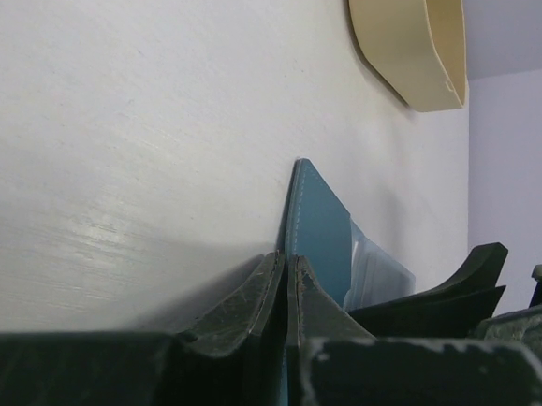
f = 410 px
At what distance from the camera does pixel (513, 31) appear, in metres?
0.671
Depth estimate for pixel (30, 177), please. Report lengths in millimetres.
84
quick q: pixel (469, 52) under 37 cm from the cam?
no
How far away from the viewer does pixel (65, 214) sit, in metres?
0.089
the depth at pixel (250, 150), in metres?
0.147
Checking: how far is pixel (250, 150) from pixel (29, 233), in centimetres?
8.0
